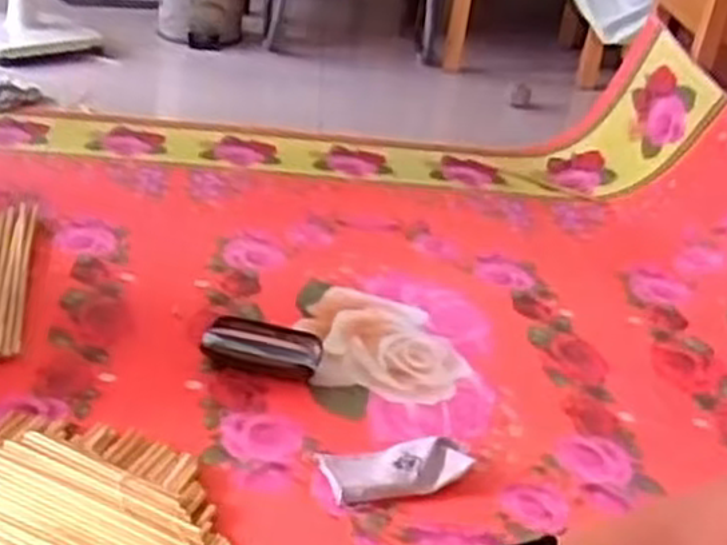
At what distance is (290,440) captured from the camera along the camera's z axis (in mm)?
1228

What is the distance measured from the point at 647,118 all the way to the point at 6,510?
1526 millimetres

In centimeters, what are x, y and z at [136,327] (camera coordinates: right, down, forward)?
(-32.0, 7.9, 140.8)

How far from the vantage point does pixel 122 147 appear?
77.45 inches

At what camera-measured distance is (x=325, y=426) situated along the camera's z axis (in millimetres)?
1256

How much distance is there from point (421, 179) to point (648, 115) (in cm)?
46.3

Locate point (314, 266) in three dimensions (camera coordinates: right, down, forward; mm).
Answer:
(-82, -7, 1638)

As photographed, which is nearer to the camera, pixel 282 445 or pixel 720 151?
pixel 282 445

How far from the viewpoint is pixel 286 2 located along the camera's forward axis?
110.10 inches

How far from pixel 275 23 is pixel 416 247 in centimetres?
129.4

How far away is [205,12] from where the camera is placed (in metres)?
2.587

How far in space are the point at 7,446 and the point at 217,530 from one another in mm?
255

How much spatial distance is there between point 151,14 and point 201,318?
135.8cm

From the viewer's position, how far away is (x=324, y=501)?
1.142 m

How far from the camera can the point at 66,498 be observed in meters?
1.035

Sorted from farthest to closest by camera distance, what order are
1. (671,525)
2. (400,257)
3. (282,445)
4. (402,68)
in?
(402,68) → (400,257) → (282,445) → (671,525)

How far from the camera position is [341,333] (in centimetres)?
145.6

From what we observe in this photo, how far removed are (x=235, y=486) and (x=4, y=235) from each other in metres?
0.657

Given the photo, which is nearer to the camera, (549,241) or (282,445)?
(282,445)

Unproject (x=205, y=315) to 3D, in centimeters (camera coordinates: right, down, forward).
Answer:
(-23.3, 6.5, 147.0)

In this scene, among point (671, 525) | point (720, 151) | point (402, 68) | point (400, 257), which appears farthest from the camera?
point (402, 68)

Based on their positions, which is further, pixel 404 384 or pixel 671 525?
pixel 404 384

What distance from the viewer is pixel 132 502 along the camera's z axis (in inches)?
41.33
